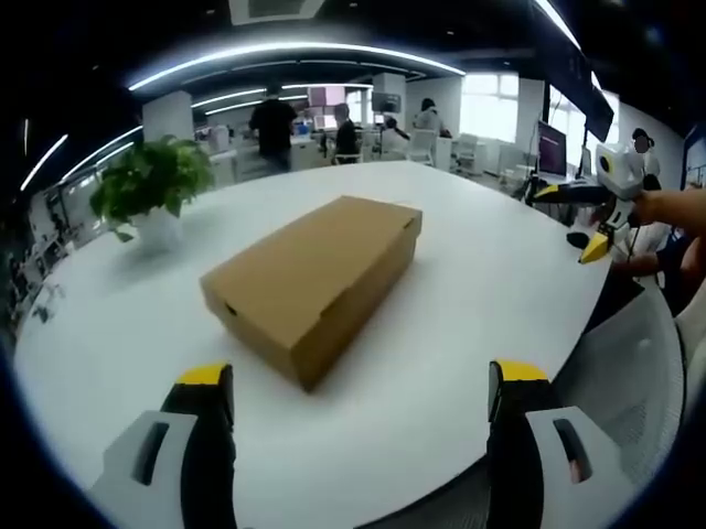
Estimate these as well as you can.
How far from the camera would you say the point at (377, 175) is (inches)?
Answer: 37.0
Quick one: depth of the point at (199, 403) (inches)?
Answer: 2.4
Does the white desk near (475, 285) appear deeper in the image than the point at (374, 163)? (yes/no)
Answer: No
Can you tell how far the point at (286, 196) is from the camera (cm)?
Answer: 72.9
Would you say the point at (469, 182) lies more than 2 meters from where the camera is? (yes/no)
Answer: No
